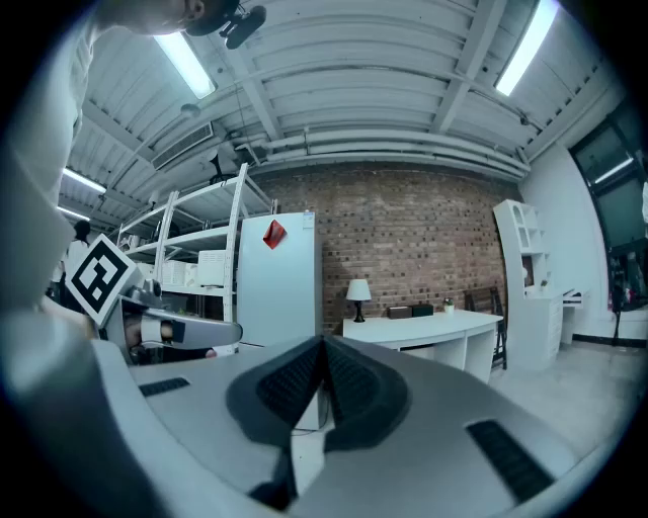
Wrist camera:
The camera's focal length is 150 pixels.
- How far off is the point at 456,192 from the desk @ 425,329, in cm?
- 175.4 cm
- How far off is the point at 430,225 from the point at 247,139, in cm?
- 232.8 cm
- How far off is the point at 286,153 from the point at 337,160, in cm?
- 63.7 cm
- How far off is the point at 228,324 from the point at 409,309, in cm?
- 143.7 cm
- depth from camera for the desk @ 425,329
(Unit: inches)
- 34.7 in
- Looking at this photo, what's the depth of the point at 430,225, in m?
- 1.467 m
